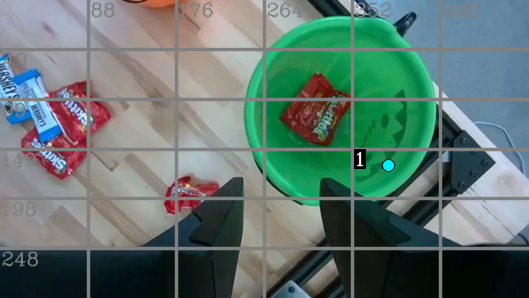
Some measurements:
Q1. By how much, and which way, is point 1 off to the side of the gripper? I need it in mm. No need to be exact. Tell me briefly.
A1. Maybe 111mm to the right.

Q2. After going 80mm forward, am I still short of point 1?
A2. yes

